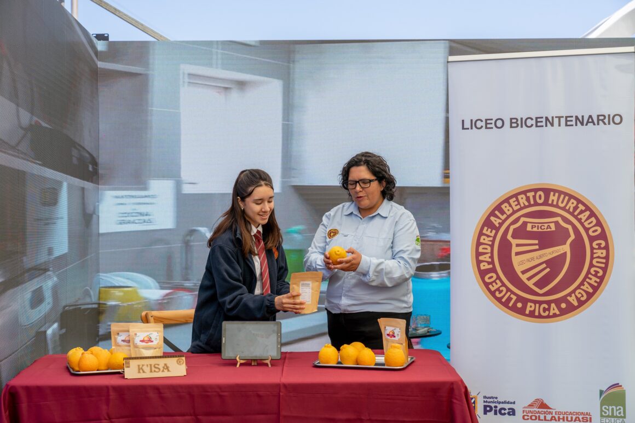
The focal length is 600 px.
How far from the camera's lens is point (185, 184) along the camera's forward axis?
407 centimetres

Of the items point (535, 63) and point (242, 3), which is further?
point (242, 3)

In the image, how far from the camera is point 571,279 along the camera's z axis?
2.18 metres

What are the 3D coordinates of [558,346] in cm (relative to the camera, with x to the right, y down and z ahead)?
(88, 49, 219)

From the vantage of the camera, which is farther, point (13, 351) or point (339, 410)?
point (13, 351)

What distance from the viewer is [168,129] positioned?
4062 mm

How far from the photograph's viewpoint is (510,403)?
2.21 meters

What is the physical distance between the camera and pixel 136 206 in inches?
160

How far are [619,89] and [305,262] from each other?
4.71 ft

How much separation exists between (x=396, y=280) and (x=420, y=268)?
1.67 m

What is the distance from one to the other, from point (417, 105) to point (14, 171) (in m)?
2.48

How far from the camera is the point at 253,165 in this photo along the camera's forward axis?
4121 millimetres

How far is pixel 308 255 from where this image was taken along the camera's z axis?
2721 mm

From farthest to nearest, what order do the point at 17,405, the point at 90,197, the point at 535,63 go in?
1. the point at 90,197
2. the point at 535,63
3. the point at 17,405

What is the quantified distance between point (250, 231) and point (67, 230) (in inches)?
65.9

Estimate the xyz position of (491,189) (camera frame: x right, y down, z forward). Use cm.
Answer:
(65, -8, 224)

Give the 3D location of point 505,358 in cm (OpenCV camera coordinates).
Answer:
(70, 54, 222)

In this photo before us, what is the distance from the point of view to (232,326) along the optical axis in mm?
2088

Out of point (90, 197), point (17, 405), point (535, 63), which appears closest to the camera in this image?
point (17, 405)

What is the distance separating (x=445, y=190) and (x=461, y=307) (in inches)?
75.3

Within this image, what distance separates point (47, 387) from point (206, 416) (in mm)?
508

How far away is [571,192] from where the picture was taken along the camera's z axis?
86.1 inches

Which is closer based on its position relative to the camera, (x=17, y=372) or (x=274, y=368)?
(x=274, y=368)
